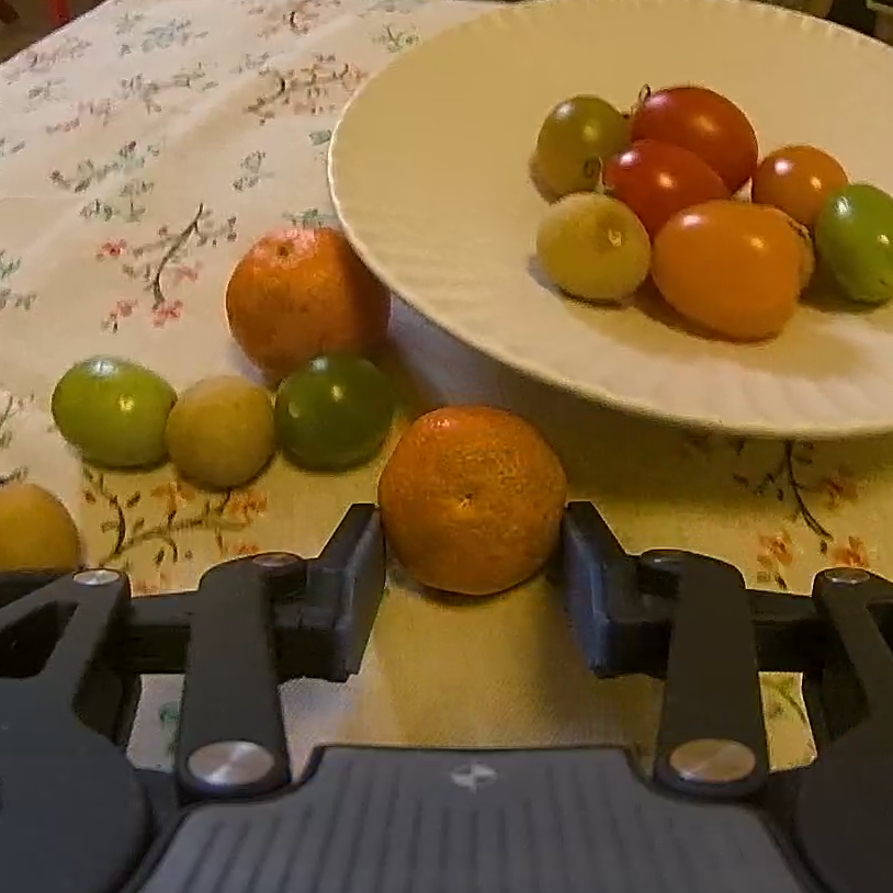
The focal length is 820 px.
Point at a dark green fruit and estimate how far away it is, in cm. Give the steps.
Pixel: (335, 413)
Edges: (274, 413), (399, 413)
Span in pixels = 399 - 274 = 125 px
True span ~ 2.9 cm
Distance from the camera = focal length * true span / span in pixels = 820 * 2.9 / 125 = 19.0 cm
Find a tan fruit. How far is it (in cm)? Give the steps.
Pixel: (219, 431)
Edges: (215, 378), (225, 491)
Span in pixels = sqrt((225 - 215)**2 + (491 - 378)**2) = 113 px
True span ~ 2.7 cm
Distance from the camera = focal length * true span / span in pixels = 820 * 2.7 / 113 = 19.6 cm
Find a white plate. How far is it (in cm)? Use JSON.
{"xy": [455, 182], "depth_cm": 23.0}
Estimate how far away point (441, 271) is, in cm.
18.7
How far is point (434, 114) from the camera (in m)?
0.25
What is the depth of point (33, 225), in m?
0.28
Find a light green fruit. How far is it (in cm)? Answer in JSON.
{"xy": [112, 413], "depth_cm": 18.6}
